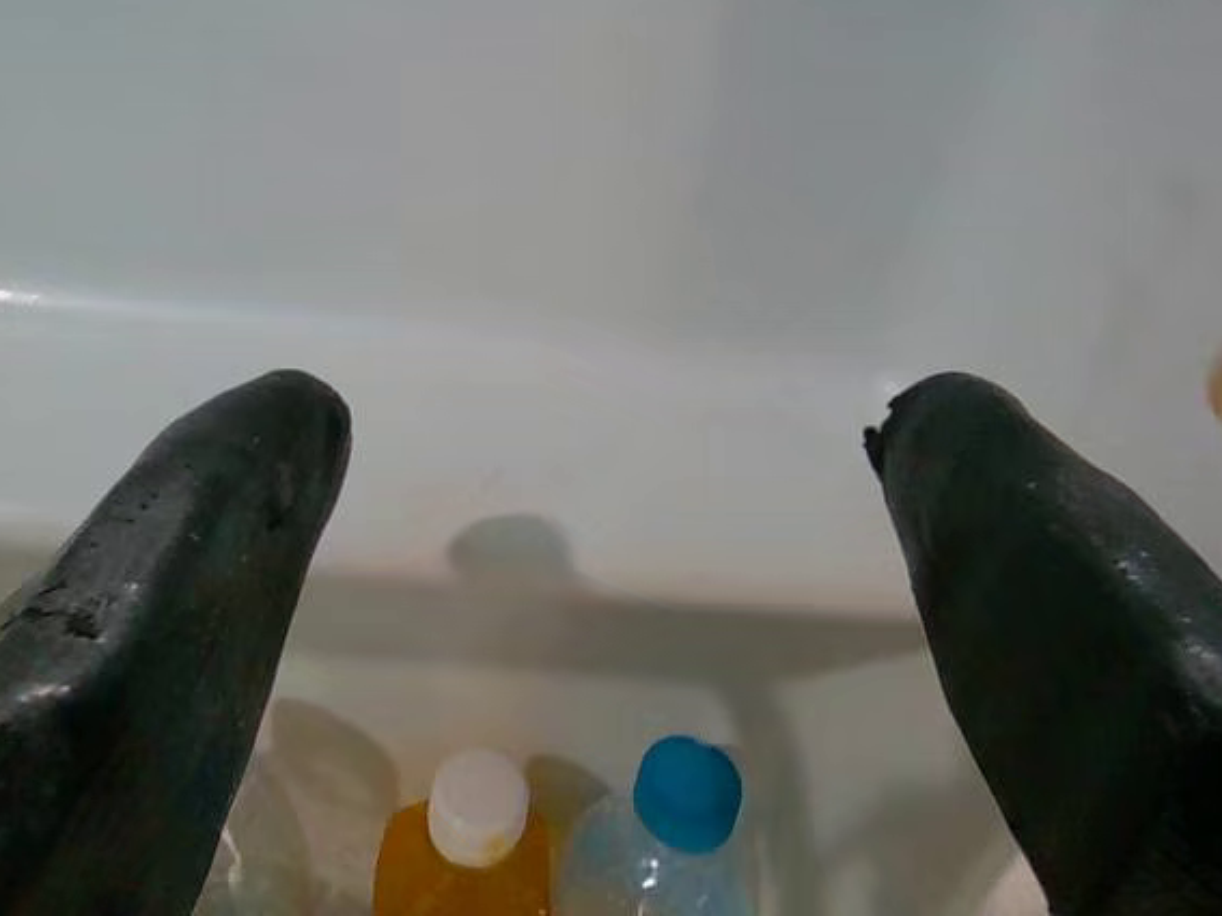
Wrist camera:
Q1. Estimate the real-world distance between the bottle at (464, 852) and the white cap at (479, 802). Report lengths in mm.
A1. Roughly 16 millimetres

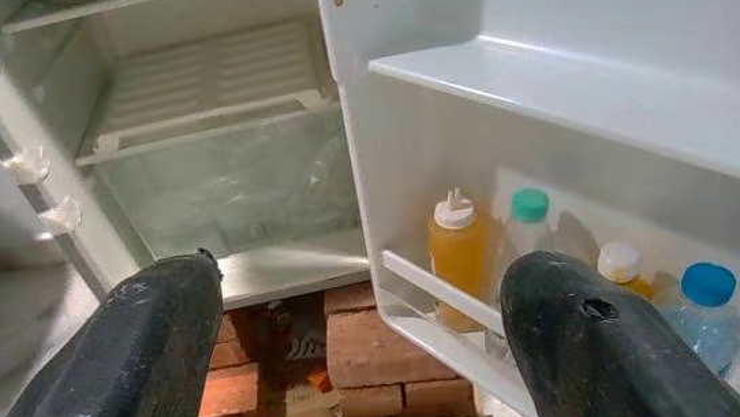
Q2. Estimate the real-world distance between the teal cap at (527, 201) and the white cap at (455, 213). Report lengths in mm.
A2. Roughly 84 millimetres

